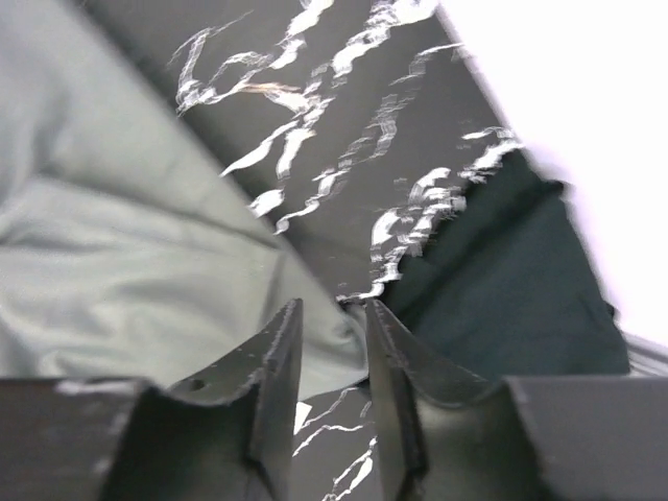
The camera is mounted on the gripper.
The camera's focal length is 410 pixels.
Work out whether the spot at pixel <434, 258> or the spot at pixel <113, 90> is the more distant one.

The spot at pixel <434, 258>

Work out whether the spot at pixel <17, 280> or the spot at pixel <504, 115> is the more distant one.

The spot at pixel <504, 115>

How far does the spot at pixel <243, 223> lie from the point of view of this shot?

0.247 meters

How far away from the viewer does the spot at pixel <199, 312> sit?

0.245 meters

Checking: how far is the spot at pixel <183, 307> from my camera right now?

0.240 meters

